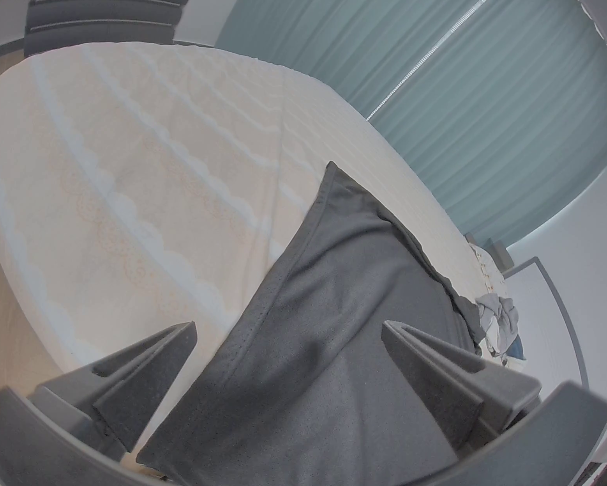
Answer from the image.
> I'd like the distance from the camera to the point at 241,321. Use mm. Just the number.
124
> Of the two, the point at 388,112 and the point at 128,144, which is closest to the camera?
point at 128,144
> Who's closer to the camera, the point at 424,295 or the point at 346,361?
point at 346,361
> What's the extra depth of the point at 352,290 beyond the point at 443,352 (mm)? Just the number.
145
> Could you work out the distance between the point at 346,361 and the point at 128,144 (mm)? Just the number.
262
